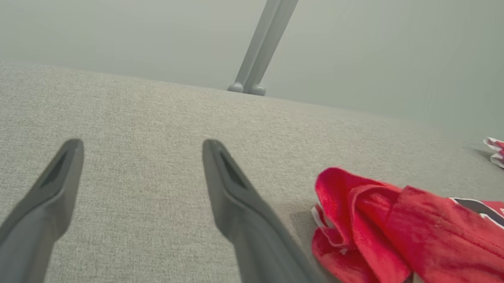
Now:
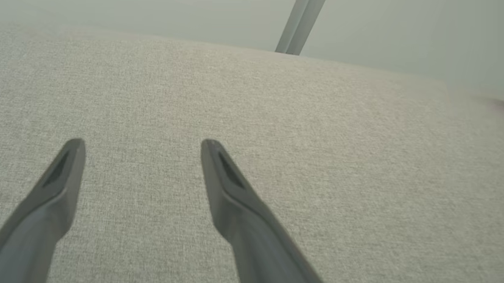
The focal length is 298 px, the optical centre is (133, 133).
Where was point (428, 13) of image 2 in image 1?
[384, 43]
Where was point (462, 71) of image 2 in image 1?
[418, 99]
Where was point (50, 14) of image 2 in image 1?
out of view
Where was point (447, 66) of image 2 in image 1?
[403, 94]
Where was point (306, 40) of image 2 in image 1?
[266, 69]
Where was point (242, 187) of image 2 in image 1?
on the gripper
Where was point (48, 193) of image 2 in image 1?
on the gripper
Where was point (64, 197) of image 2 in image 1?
on the gripper
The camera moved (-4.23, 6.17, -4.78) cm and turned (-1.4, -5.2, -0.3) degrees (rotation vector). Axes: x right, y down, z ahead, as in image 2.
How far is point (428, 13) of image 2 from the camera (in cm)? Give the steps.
Match in image 1: (384, 43)
Lens distortion: too large to triangulate
Depth by eye ≈ 68.2 cm
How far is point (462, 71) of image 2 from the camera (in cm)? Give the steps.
Match in image 1: (418, 99)
Lens distortion: too large to triangulate
Depth by eye ≈ 76.6 cm
